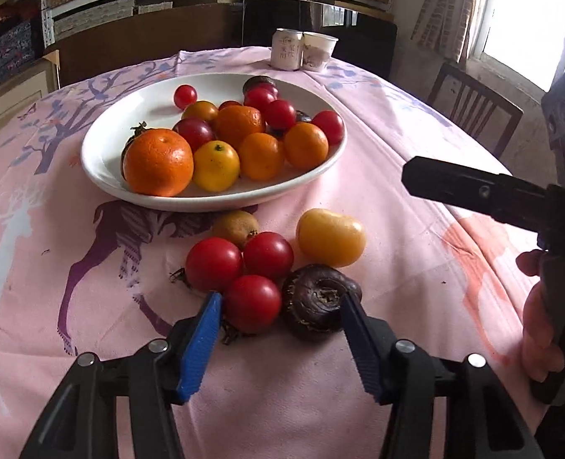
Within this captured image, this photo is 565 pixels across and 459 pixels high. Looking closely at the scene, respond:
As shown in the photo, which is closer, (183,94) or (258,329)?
(258,329)

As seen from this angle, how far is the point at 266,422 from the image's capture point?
0.098 meters

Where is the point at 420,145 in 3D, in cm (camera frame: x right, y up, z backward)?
(18.7, 11.4, -30.0)

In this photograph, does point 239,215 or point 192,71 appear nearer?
point 239,215

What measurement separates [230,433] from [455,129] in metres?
0.521

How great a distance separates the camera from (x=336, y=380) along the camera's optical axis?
116 mm

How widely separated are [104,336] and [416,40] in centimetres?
180.1

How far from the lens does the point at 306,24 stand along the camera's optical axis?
2.069 metres

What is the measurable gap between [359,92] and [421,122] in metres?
0.124

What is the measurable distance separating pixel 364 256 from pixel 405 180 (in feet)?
0.260

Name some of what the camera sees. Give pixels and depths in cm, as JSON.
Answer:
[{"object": "dark wrinkled fruit", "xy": [317, 302], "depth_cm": 12.5}, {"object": "cloth", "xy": [389, 134], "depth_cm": 30.5}, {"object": "red tomato", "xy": [252, 303], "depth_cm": 11.8}, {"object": "yellow tomato", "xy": [331, 237], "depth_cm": 14.1}, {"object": "plate", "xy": [101, 167], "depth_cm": 17.1}, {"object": "small brownish fruit", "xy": [235, 228], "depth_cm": 14.9}]

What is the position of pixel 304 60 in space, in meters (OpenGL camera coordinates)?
(0.048, 0.365, -0.468)

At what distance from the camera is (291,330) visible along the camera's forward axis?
129 millimetres

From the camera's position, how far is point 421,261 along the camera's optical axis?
0.174 m

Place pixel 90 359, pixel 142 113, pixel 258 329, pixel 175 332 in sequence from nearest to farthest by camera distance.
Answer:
pixel 90 359 → pixel 175 332 → pixel 258 329 → pixel 142 113

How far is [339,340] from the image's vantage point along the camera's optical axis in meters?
0.132

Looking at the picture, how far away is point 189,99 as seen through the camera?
26.1 centimetres

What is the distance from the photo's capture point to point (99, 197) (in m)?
0.179
